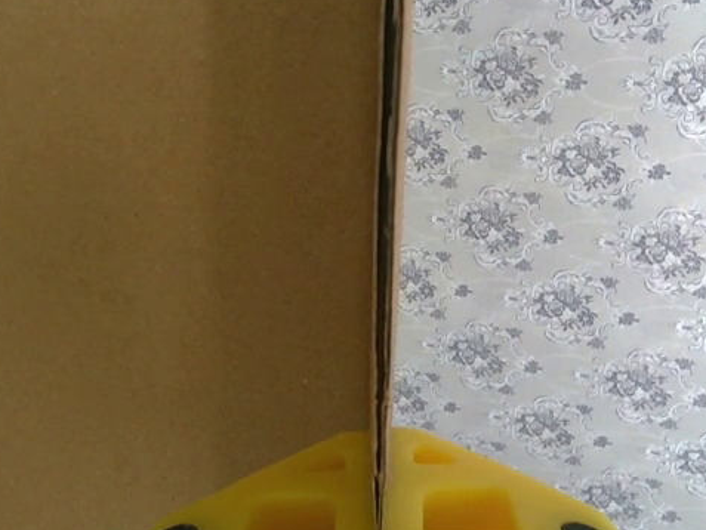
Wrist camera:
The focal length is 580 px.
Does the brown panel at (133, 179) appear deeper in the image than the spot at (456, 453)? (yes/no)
yes
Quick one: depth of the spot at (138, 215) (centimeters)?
~13.9 centimeters
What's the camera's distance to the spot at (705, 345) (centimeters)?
~42.9 centimeters
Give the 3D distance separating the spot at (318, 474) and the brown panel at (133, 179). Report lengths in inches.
~3.5 inches
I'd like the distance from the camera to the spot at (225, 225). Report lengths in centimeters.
~13.5 centimeters
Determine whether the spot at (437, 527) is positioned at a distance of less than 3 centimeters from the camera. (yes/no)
no
